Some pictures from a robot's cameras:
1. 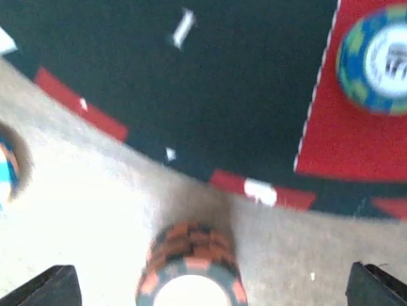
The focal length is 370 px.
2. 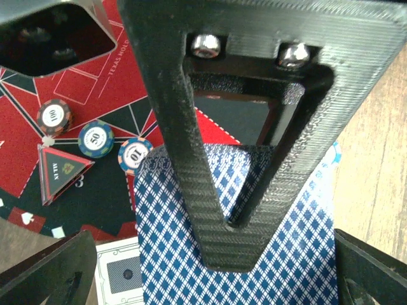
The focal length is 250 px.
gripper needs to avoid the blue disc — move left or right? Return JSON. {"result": "right"}
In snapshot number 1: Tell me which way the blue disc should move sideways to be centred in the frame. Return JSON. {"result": "left"}
